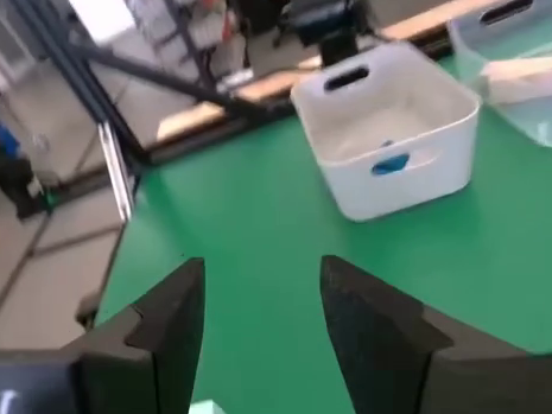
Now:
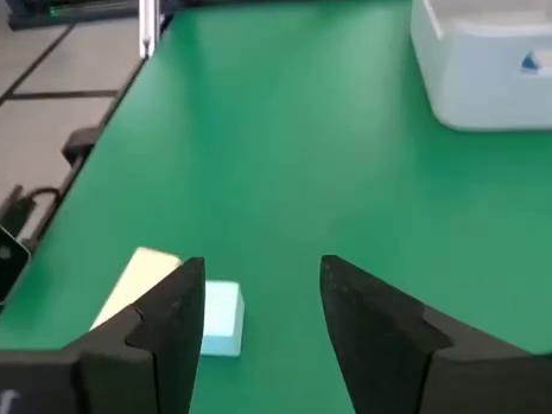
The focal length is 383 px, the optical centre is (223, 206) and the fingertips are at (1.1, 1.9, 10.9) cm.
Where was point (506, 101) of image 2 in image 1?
[381, 195]
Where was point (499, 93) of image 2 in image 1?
[372, 191]
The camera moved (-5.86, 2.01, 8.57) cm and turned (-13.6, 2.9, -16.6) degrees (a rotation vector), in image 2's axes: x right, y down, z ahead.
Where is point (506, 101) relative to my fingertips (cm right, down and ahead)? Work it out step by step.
Match in image 1: (381, 195)
Lens distortion: small
With the camera's turn undone = (381, 195) rotated by (13.6, -2.9, 16.6) degrees = (372, 148)
Disparity in x = 372 - 506 = -134 px
Pixels from centre = 372 - 223 = 149 px
Depth = (focal length * move right - pixels from centre * move ahead) / disparity = (383 * (-5.86) - 149 * 8.57) / (-134) = (-2244.38 - 1276.93) / (-134) = -3521.31 / (-134) = 26.3 cm
Right of the camera ≈ 19.7 cm
Down from the camera ≈ -7.3 cm
From the fingertips = (right, down, depth) - fingertips = (19.7, -7.3, 26.3) - (1.1, 1.9, 10.9) = (18.6, -9.2, 15.4) cm
Between the fingers? no
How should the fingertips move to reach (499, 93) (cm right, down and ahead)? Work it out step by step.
Match in image 1: (372, 191)
Lens distortion: small
With the camera's turn undone = (372, 191) rotated by (13.6, -2.9, 16.6) degrees = (365, 141)
Disparity in x = 365 - 499 = -134 px
Pixels from centre = 365 - 223 = 142 px
Depth = (focal length * move right - pixels from centre * move ahead) / disparity = (383 * (-5.86) - 142 * 8.57) / (-134) = (-2244.38 - 1216.94) / (-134) = -3461.32 / (-134) = 25.8 cm
Right of the camera ≈ 18.8 cm
Down from the camera ≈ -7.7 cm
From the fingertips = (right, down, depth) - fingertips = (18.8, -7.7, 25.8) - (1.1, 1.9, 10.9) = (17.7, -9.6, 14.9) cm
Between the fingers? no
